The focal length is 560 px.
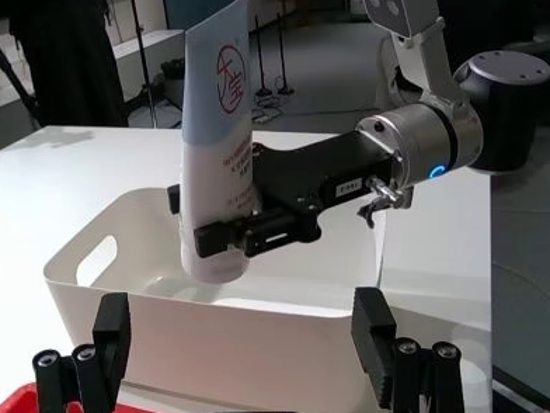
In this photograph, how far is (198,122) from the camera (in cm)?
29.6

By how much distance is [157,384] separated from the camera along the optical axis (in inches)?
20.06

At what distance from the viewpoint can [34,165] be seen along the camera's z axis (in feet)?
3.463

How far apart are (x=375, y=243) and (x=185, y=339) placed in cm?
21.1

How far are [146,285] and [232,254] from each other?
33.0cm

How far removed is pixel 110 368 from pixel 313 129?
9.417 ft

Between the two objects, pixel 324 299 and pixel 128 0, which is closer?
pixel 324 299

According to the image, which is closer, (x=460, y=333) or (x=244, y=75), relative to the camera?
(x=244, y=75)

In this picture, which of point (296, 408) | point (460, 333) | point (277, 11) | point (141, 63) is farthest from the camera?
point (277, 11)

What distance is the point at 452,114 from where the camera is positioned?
1.321ft

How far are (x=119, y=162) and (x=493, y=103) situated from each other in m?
0.768

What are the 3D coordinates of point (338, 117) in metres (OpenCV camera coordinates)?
(0.354, -0.505, 3.134)

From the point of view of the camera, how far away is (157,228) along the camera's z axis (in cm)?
65.7

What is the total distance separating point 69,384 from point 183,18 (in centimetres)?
418.6

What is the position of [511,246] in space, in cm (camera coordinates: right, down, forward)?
(79.6, 13.1, 197.3)

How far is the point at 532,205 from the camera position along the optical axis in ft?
7.281

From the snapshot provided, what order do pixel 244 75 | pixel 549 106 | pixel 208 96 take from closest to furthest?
pixel 208 96 → pixel 244 75 → pixel 549 106

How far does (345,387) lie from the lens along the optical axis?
45.3 cm

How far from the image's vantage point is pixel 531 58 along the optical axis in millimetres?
438

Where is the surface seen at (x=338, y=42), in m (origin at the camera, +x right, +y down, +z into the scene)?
(0.560, -1.445, 4.850)

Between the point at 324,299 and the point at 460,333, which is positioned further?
the point at 324,299

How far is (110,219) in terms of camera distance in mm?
608

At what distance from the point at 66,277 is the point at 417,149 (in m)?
0.350
